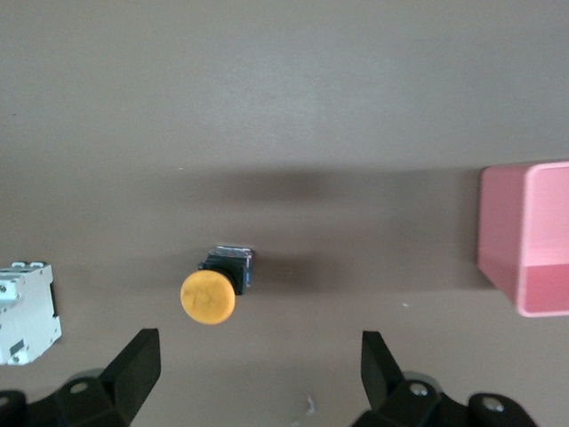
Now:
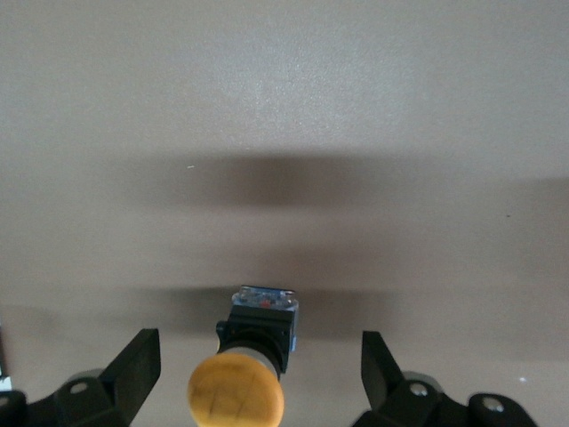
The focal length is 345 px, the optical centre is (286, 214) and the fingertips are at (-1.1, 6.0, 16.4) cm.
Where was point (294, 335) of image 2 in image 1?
[247, 272]
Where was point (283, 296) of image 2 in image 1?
[242, 251]
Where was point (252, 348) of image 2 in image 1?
[217, 271]
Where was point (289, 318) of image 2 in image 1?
[244, 261]
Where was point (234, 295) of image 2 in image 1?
[210, 250]
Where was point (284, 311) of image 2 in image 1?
[241, 258]
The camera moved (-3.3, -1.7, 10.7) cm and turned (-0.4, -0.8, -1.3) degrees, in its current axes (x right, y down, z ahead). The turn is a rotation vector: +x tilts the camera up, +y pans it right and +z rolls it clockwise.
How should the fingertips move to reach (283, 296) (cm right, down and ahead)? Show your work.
In image 1: (242, 251)
Lens distortion: small
Corrected for the turn = (242, 251) rotated by (0.4, 0.8, 1.3) degrees = (246, 248)
Shift in y = 248 − 296 = -48 px
Pixels from centre = 248 − 214 = 34 px
Depth = (focal length × move down − pixels from centre × move ahead) ÷ shift = (345 × (-1.7) − 34 × 10.7) ÷ (-48) = (-586.5 − 363.8) ÷ (-48) = -950.3 ÷ (-48) = 19.8 cm
Right of the camera = (x − centre x) × depth ÷ focal length = (283 − 286) × 19.8 ÷ 345 = -0.2 cm
Down from the camera = (y − centre y) × depth ÷ focal length = (296 − 214) × 19.8 ÷ 345 = 4.7 cm
From the fingertips = (right, down, depth) − fingertips = (-0.2, 4.7, 19.8) − (-1.1, 6.0, 16.4) = (0.9, -1.3, 3.4) cm
Between the fingers? no
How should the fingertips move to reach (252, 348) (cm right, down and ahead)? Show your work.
In image 1: (217, 271)
Lens distortion: small
Corrected for the turn = (217, 271) rotated by (0.4, 0.8, 1.3) degrees = (221, 267)
Shift in y = 267 − 348 = -81 px
Pixels from centre = 267 − 214 = 53 px
Depth = (focal length × move down − pixels from centre × move ahead) ÷ shift = (345 × (-1.7) − 53 × 10.7) ÷ (-81) = (-586.5 − 567.1) ÷ (-81) = -1153.6 ÷ (-81) = 14.2 cm
Right of the camera = (x − centre x) × depth ÷ focal length = (252 − 286) × 14.2 ÷ 345 = -1.4 cm
Down from the camera = (y − centre y) × depth ÷ focal length = (348 − 214) × 14.2 ÷ 345 = 5.5 cm
From the fingertips = (right, down, depth) − fingertips = (-1.4, 5.5, 14.2) − (-1.1, 6.0, 16.4) = (-0.3, -0.5, -2.2) cm
Between the fingers? yes
